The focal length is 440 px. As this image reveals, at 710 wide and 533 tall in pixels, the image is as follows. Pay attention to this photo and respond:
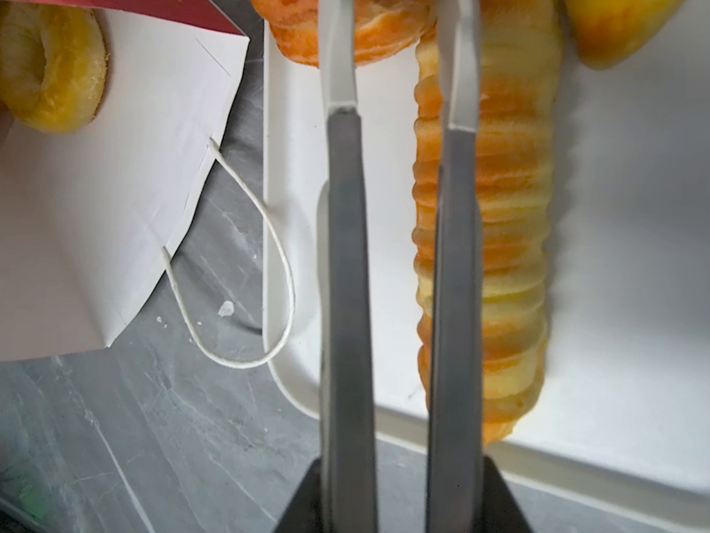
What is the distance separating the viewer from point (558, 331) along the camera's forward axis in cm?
16.8

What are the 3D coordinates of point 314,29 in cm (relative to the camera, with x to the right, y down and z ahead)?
(-1.4, -8.3, 15.9)

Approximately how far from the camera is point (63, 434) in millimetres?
388

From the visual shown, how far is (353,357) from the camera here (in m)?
0.074

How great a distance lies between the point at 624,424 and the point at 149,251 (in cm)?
27.7

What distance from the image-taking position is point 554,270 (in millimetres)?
166

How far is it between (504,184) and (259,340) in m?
0.168

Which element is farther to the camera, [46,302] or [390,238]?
[46,302]

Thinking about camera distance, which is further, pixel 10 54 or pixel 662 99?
pixel 10 54

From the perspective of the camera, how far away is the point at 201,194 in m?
0.273

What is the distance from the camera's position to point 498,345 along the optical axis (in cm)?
15.3

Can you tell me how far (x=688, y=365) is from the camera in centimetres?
14.6

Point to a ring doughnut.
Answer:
(55,66)

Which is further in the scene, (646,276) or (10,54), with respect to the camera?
(10,54)

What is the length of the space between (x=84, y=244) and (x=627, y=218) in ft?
1.135

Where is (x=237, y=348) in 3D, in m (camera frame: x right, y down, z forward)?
(-0.066, 0.043, 0.271)

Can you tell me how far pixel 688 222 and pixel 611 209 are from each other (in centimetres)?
2.4

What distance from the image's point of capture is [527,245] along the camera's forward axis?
15.0cm
